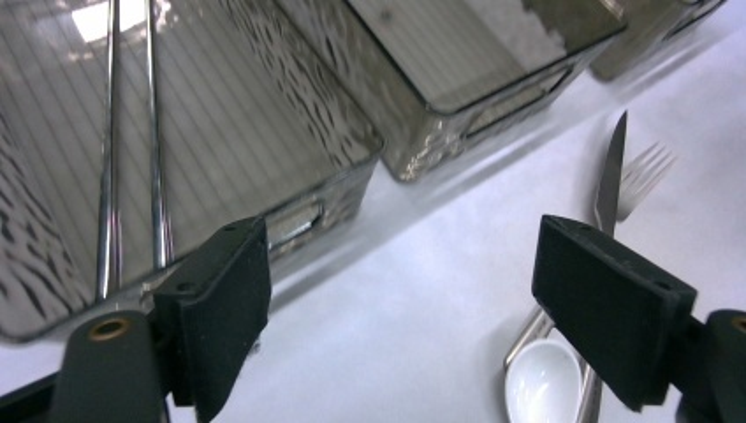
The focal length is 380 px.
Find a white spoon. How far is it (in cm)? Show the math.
Pixel: (542, 378)
Edge pixels: (505, 380), (581, 380)
Size in pixels = 581 − 505 = 76 px
Physical size ≈ 4.2 cm
Distance from the camera = focal length × physical size ÷ size in pixels = 380 × 4.2 ÷ 76 = 21.0 cm
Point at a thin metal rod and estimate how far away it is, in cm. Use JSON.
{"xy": [159, 210], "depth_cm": 21.8}
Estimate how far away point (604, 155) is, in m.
0.286
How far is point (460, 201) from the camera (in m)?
0.252
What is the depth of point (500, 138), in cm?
27.6
